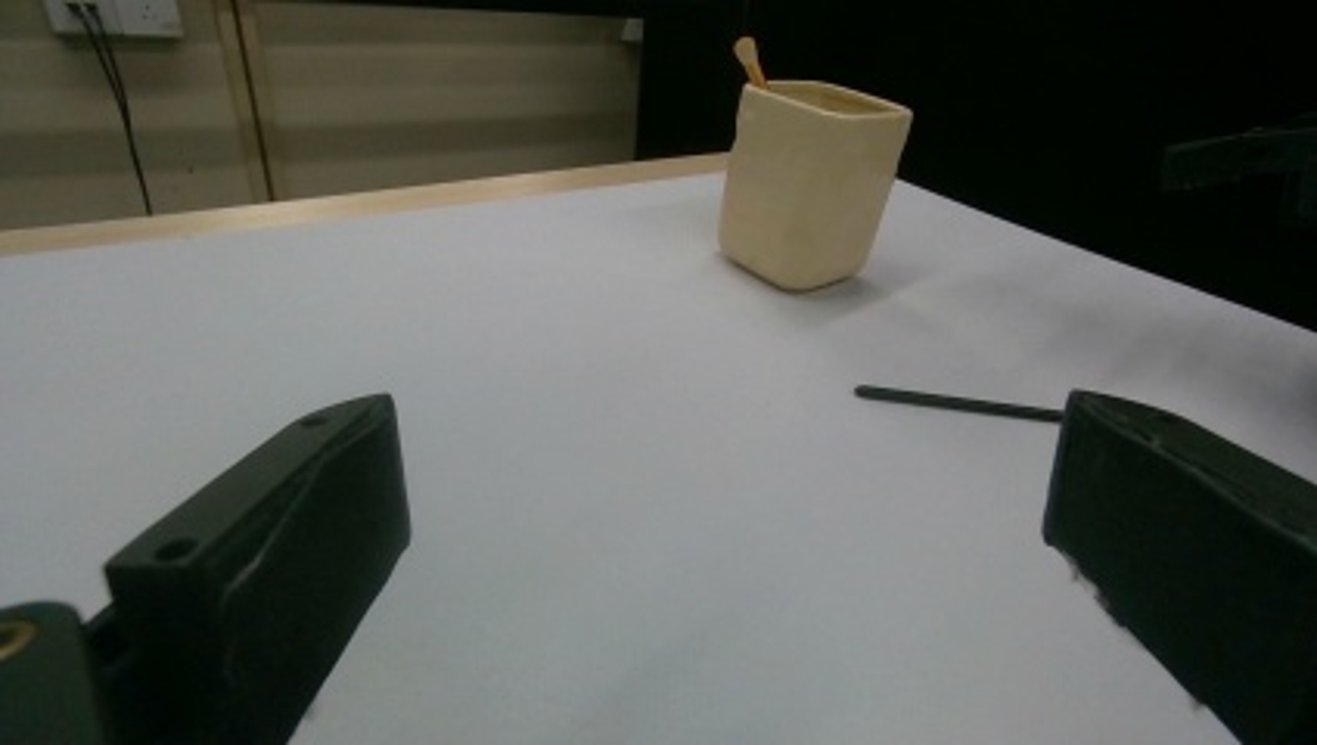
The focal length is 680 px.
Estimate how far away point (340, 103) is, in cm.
136.9
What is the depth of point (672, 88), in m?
1.382
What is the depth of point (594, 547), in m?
0.231
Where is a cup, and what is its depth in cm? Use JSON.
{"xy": [821, 131], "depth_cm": 36.5}
